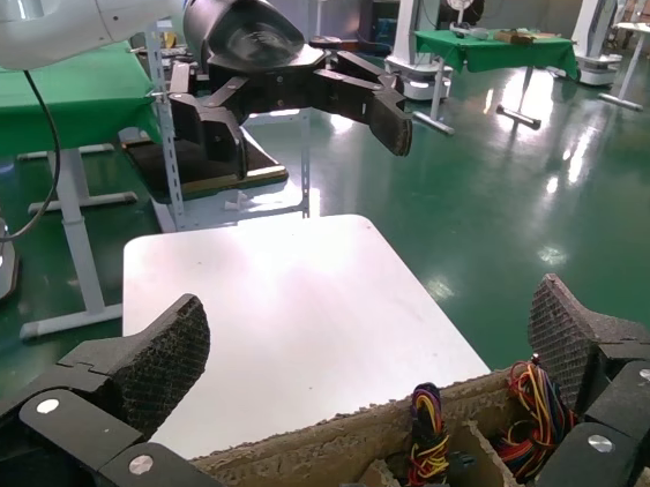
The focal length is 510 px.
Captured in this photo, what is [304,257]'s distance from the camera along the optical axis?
3.682 feet

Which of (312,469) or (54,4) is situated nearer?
(312,469)

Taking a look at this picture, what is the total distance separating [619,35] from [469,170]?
4166mm

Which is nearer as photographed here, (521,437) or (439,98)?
(521,437)

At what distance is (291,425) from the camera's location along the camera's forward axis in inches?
28.95

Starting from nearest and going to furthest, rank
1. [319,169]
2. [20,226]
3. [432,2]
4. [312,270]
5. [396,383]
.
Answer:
1. [396,383]
2. [312,270]
3. [20,226]
4. [319,169]
5. [432,2]

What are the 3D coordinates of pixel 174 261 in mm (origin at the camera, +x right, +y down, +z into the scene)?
(-325, 39, 1094)

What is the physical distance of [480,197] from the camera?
10.195 feet

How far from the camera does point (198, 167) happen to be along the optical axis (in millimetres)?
2008

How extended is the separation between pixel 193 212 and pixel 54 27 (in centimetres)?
131.0

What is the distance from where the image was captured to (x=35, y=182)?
2.850 metres

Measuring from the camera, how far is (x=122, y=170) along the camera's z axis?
3.029 metres

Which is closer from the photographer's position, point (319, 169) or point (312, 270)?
point (312, 270)

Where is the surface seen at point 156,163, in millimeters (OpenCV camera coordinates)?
(-678, -322, 2043)

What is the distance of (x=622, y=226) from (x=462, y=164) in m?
1.107

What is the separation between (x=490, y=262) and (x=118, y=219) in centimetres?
186.3

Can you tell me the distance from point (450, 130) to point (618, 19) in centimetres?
325.2

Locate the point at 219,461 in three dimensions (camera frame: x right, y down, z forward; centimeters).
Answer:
(-7.7, 16.0, 36.5)

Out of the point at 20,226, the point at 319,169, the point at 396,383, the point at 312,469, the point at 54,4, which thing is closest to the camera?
the point at 312,469

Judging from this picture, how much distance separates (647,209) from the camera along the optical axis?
3056 mm

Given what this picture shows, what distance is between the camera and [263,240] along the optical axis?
46.31 inches

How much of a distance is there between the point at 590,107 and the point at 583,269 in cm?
310.6

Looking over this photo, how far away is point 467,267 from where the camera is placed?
95.53 inches
